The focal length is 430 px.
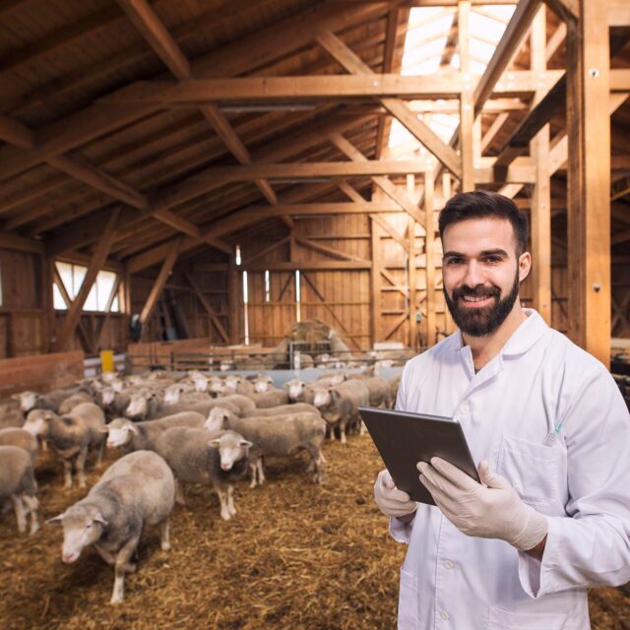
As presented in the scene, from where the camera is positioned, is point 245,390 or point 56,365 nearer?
point 245,390

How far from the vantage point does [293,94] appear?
6.11 m

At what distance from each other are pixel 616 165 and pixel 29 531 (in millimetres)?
13927

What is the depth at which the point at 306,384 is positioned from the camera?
7645 mm

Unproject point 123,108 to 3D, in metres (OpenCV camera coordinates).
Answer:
(-2.82, -3.04, 6.38)

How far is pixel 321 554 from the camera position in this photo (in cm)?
358

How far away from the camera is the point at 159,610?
299cm

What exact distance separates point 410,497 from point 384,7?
8154 millimetres

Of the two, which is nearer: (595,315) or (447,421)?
(447,421)

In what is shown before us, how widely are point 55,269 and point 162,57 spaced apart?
26.2 ft

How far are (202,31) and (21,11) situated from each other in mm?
2194

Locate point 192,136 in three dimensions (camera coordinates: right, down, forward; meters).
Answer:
(-2.53, -3.68, 8.93)

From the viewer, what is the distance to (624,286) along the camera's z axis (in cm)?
2009

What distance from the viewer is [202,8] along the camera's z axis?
5.75 m

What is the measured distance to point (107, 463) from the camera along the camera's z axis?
237 inches

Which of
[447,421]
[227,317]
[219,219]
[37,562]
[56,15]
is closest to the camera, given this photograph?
[447,421]

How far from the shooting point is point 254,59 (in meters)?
6.73

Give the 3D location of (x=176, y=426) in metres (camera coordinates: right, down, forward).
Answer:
(-1.54, 1.25, 4.84)

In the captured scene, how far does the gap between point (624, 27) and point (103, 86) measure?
20.8 ft

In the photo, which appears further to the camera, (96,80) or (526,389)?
(96,80)

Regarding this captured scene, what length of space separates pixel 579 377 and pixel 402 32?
984 cm

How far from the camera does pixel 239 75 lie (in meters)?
7.74

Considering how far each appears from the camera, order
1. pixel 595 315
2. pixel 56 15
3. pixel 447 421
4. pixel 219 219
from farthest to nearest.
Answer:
pixel 219 219
pixel 56 15
pixel 595 315
pixel 447 421
